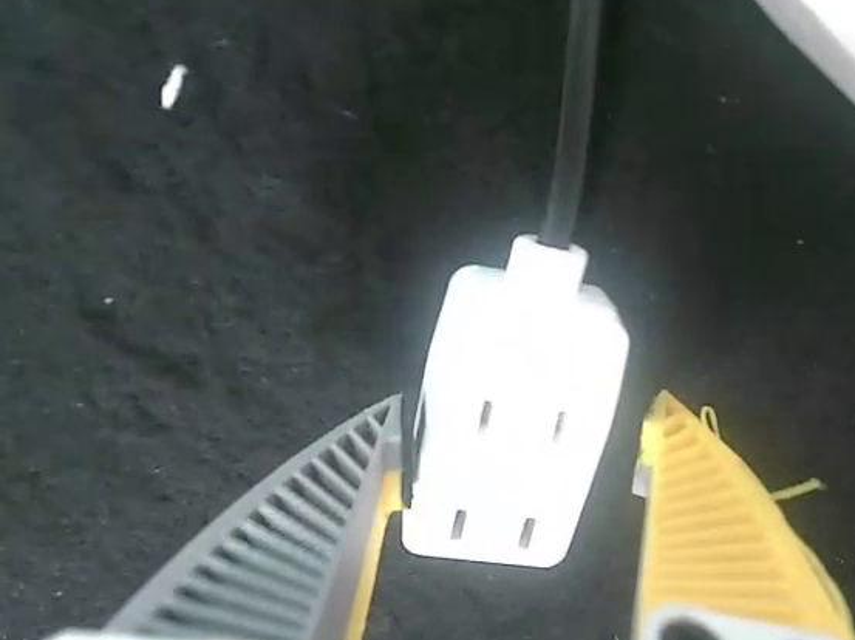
For the white socket, the width is 0.031 m.
The camera is separated from the white socket by 0.109 m.
The actual length of the white socket is close to 0.055 m.
